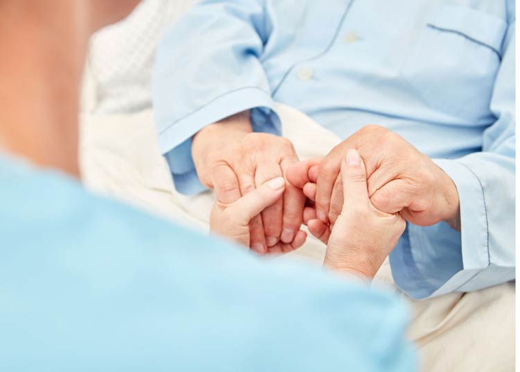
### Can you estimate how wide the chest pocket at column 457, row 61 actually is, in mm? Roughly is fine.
around 114 mm

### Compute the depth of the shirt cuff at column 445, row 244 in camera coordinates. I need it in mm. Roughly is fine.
around 912 mm

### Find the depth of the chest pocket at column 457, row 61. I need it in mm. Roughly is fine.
around 963 mm

